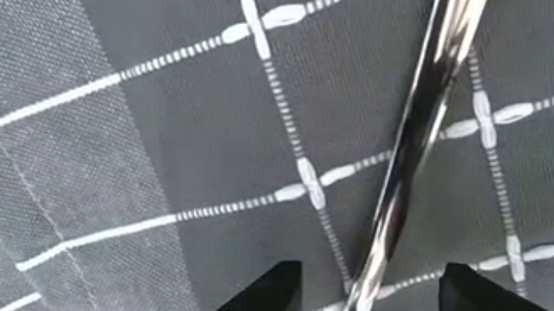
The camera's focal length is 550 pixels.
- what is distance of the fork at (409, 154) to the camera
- 0.103 m.
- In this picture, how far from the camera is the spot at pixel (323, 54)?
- 0.097 m.
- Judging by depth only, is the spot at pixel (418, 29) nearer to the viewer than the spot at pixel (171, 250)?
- Yes.
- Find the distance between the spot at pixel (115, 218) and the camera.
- 0.119 m.
